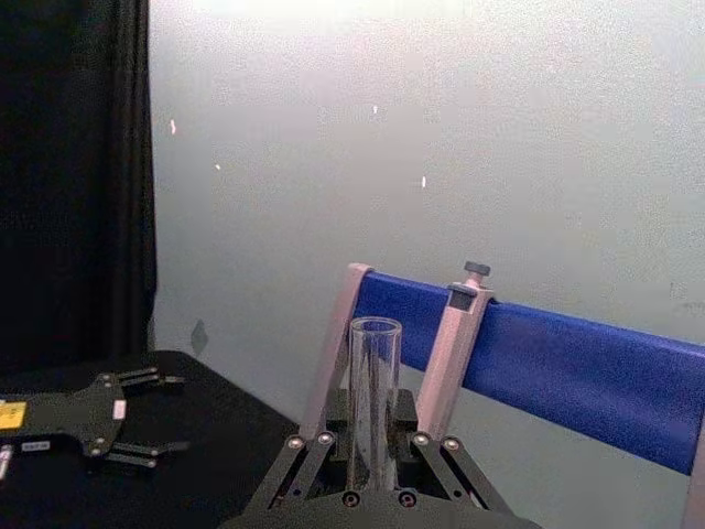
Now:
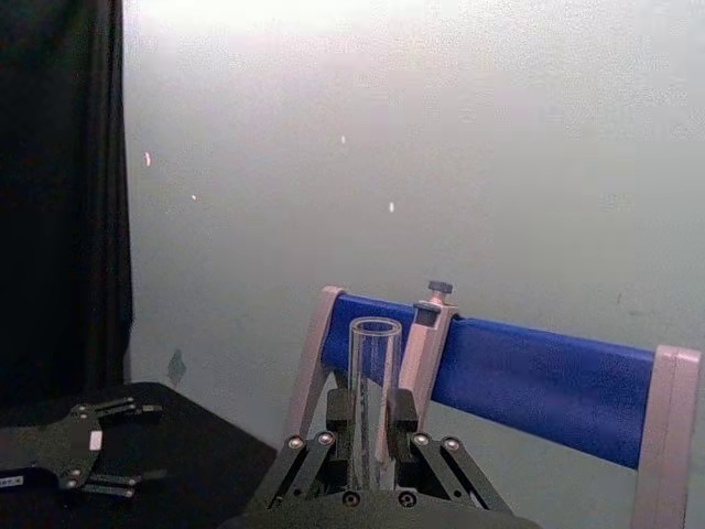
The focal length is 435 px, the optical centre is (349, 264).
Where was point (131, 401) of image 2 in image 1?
[154, 372]
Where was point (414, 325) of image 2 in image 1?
[448, 308]
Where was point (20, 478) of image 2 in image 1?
[47, 443]
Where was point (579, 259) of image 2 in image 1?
[624, 245]
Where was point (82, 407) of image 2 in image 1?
[106, 375]
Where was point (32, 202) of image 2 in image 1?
[60, 169]
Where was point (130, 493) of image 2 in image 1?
[152, 463]
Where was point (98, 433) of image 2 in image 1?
[122, 402]
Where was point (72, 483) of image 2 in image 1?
[96, 451]
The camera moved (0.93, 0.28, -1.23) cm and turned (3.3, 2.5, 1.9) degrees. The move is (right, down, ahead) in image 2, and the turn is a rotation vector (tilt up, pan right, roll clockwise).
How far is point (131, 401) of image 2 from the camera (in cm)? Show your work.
Same point in image 1: (154, 372)
Lens distortion: small
Without the rotation = (154, 372) rotated by (-3.3, -2.5, -1.9) degrees = (131, 409)
Parallax in y = 409 - 401 = 8 px, too small to triangulate
Depth by eye: about 42.3 cm
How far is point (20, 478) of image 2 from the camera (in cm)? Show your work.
Same point in image 1: (47, 443)
Lens distortion: small
Without the rotation = (47, 443) rotated by (-3.3, -2.5, -1.9) degrees = (16, 490)
Parallax in y = 490 - 478 = 12 px
Pixels from centre = 490 - 264 = 226 px
Depth = (focal length * move down - pixels from centre * move ahead) / parallax = (435 * 0.28 - 226 * (-1.23)) / 12 = (121.8 - (-277.98)) / 12 = 399.78 / 12 = 33.3 cm
